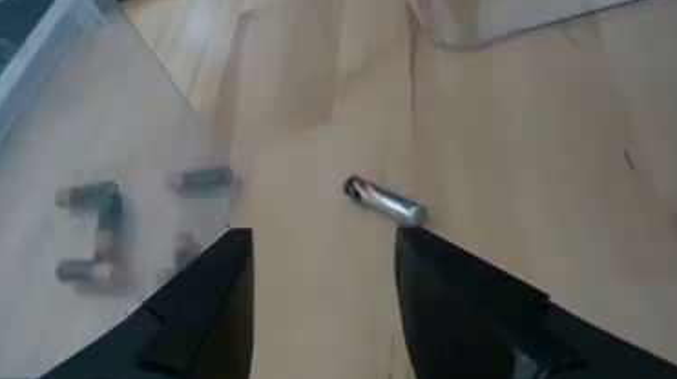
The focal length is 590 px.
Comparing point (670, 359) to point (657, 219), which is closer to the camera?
point (670, 359)

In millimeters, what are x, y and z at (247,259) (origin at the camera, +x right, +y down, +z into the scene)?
(-14, 11, 92)

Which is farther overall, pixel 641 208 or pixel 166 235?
pixel 166 235

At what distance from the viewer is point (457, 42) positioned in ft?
1.084

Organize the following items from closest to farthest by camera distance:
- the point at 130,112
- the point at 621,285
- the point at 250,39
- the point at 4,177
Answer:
1. the point at 4,177
2. the point at 621,285
3. the point at 130,112
4. the point at 250,39

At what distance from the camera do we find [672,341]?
20.3 centimetres

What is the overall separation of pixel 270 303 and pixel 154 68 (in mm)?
126

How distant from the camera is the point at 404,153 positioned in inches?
11.74

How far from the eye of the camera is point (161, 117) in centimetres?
28.4

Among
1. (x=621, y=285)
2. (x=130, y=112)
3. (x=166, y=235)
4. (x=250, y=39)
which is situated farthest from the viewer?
(x=250, y=39)

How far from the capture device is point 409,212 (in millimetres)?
266

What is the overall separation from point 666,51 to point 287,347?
0.683 ft

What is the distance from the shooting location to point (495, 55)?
31.3 centimetres

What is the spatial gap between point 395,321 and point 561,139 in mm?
106

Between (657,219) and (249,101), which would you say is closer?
(657,219)

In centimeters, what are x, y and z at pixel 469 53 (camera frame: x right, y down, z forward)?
(6.9, -7.3, 32.1)

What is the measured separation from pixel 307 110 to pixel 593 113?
15.4 centimetres

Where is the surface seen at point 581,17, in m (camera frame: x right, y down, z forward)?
(0.119, -0.086, 0.303)

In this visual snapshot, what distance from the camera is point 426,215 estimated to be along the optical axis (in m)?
0.270

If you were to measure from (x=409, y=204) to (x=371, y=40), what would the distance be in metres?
0.139

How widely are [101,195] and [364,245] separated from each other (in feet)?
0.388

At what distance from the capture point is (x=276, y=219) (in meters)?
0.307

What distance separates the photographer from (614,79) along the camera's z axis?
27.3cm
